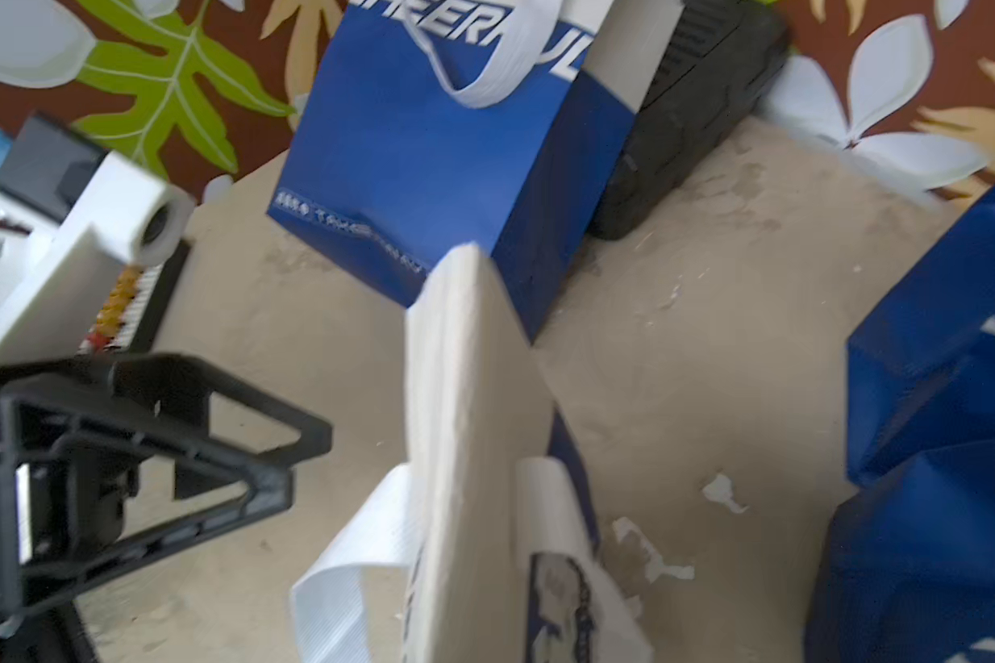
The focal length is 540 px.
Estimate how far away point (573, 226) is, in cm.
41.3
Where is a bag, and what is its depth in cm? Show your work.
Position in the image: (428, 162)
Edge pixels: (335, 31), (619, 154)
Span in pixels = √((619 − 335)² + (154 − 31)²) = 309 px
Real span ≈ 22.0 cm
Distance = focal length × real span / span in pixels = 540 × 22.0 / 309 = 38.4 cm
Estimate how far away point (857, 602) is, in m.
0.275
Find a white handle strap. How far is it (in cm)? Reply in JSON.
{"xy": [530, 21], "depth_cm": 32.3}
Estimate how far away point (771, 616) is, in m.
0.342
